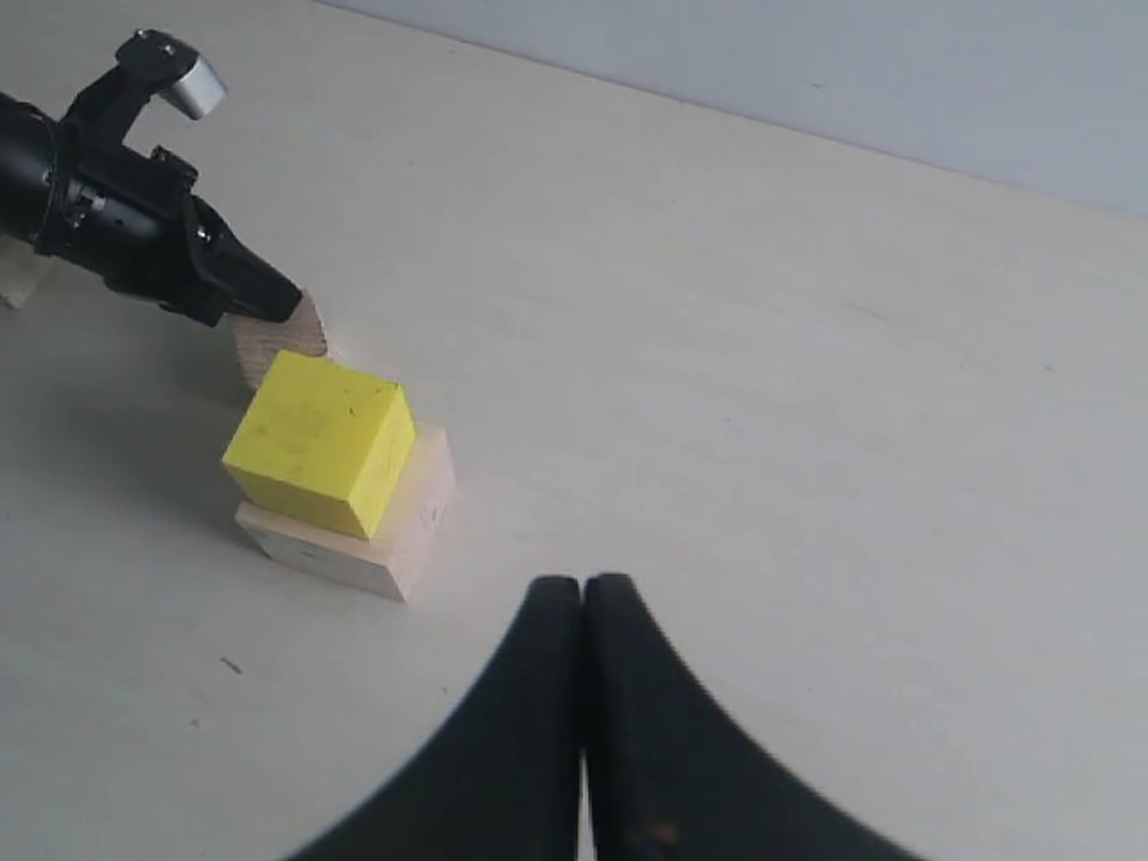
How wide does the yellow cube measure (centimeters)? Digits only.
Answer:
7.8
Give me the depth of the yellow cube. [centimeters] Digits only.
Answer:
39.5
